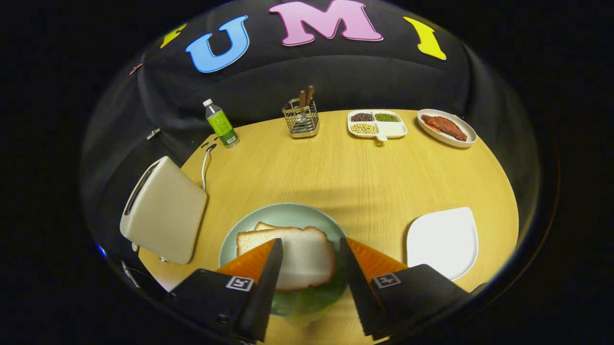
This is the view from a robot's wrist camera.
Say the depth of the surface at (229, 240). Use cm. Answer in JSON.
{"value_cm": 20.7}
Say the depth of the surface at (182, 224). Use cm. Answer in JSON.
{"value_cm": 21.9}
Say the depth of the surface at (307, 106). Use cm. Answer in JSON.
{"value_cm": 35.3}
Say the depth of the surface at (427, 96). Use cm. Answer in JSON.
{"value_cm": 43.6}
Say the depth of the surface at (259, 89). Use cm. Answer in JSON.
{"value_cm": 51.6}
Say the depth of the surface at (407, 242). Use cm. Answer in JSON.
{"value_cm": 17.3}
